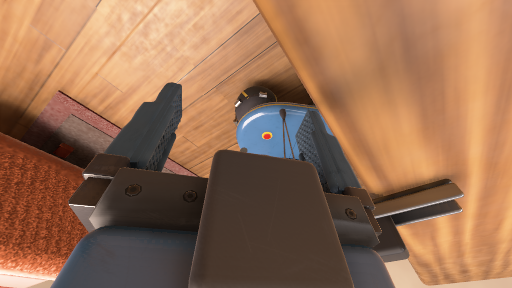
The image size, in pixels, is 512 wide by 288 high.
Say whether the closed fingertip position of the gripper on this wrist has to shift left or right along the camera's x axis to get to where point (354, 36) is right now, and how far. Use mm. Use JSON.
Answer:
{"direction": "right", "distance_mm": 77}

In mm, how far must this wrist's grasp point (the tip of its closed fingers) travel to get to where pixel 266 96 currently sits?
735

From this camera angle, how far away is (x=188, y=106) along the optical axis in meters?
1.103

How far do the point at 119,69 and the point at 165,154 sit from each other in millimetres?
1083

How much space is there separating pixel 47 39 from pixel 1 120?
732 millimetres

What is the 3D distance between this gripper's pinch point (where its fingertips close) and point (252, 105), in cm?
73.5

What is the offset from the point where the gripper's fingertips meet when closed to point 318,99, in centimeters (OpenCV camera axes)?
(6.7, -1.7, 2.7)

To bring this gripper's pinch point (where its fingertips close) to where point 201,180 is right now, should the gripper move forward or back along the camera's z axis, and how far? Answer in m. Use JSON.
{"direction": "back", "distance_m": 0.084}

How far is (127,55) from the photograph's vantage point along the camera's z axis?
0.898 metres

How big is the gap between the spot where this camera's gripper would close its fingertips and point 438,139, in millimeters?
212

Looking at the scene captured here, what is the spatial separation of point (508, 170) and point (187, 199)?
39.6cm

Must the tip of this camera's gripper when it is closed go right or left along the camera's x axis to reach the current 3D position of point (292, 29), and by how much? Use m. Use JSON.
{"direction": "right", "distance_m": 0.034}

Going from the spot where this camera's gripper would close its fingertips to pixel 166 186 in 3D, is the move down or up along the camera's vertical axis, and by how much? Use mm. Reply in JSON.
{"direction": "down", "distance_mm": 39}

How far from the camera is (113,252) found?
0.050m

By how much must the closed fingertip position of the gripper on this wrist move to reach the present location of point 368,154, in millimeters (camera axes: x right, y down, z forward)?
(138, 37, 70)

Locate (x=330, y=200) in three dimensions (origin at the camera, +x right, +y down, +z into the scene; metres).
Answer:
(0.030, 0.023, 0.080)

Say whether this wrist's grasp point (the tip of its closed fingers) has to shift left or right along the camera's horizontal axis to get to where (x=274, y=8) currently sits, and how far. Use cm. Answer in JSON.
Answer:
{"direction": "right", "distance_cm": 2.1}

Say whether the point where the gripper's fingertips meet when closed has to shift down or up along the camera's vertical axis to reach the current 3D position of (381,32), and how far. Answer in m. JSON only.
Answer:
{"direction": "up", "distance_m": 0.052}

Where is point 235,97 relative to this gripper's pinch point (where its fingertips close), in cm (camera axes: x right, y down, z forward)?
(-10.2, -22.7, 91.1)

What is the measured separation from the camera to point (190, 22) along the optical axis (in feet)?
2.654
